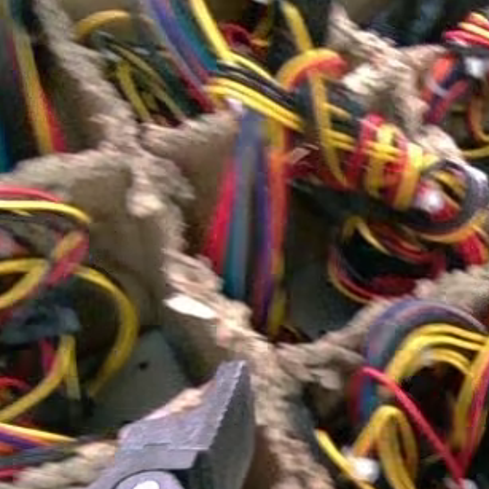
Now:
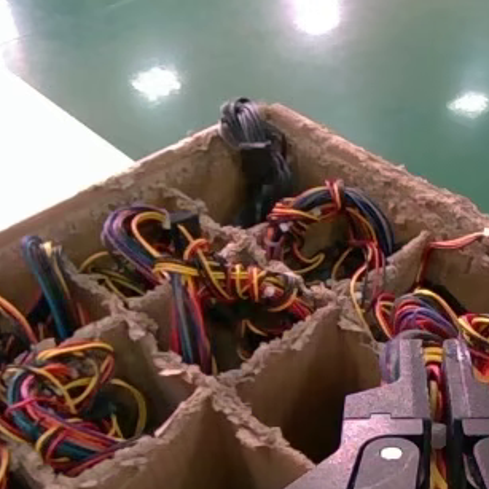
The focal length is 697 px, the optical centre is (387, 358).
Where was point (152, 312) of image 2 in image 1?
[187, 165]
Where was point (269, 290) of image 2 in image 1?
[432, 199]
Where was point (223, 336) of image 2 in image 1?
[307, 234]
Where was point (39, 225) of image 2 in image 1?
out of view
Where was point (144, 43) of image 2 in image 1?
out of view
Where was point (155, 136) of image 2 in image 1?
out of view
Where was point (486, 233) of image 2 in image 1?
out of view
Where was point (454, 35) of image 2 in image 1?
out of view
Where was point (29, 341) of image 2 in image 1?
out of view
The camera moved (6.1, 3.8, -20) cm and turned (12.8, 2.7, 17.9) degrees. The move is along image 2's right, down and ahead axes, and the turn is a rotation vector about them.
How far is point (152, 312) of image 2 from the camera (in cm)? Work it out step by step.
Same point in image 1: (187, 165)
Lens distortion: small
Corrected for the turn = (187, 165) rotated by (-12.8, -2.7, -17.9) degrees = (131, 396)
Parallax in y = 396 - 312 = 84 px
Pixels from centre = 396 - 358 = 38 px
Depth = (focal length · move down - pixels from centre · move ahead) / parallax = (697 · 3.8 - 38 · (-20)) / 84 = (2648.6 - (-760)) / 84 = 3408.6 / 84 = 40.6 cm
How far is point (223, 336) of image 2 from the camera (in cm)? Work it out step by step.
Same point in image 1: (307, 234)
Lens distortion: small
Corrected for the turn = (307, 234) rotated by (-12.8, -2.7, -17.9) degrees = (265, 424)
Parallax in y = 424 - 336 = 88 px
Pixels from centre = 424 - 358 = 66 px
Depth = (focal length · move down - pixels from centre · move ahead) / parallax = (697 · 3.8 - 66 · (-20)) / 88 = (2648.6 - (-1320)) / 88 = 3968.6 / 88 = 45.1 cm
